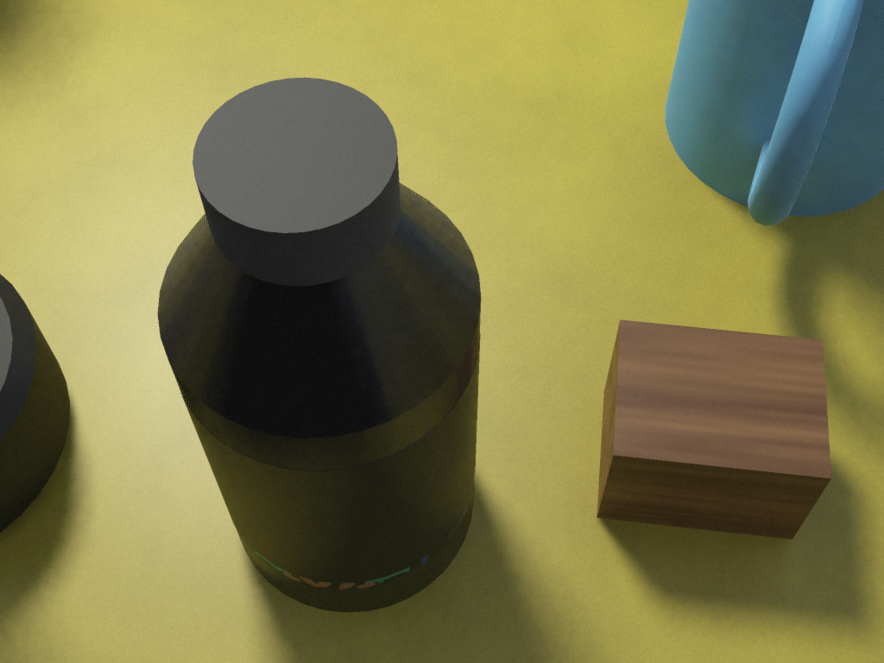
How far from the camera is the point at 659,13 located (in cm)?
35.9

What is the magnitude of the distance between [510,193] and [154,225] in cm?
9.8

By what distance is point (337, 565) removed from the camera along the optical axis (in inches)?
9.15

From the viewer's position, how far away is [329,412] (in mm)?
184

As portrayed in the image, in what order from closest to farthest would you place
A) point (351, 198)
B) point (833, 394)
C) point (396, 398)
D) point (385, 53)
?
point (351, 198) < point (396, 398) < point (833, 394) < point (385, 53)

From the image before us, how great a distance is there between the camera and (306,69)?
13.66 inches

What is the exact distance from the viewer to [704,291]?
0.992 ft

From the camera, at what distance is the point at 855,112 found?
281 mm

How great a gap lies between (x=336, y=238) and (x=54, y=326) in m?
0.158

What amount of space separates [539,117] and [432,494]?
0.150 m

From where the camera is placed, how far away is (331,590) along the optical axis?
245mm

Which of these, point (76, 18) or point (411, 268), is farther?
point (76, 18)

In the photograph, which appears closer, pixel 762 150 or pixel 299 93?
pixel 299 93

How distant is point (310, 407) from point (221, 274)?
0.025 metres

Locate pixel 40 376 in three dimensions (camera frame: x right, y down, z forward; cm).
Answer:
(-9.0, 1.0, 25.8)

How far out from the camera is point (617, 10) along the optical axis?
0.359 metres

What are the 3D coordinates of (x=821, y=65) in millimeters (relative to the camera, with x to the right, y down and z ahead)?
(77, -54, 236)

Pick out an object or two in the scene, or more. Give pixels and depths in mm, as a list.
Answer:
- bottle (326, 347): 179 mm
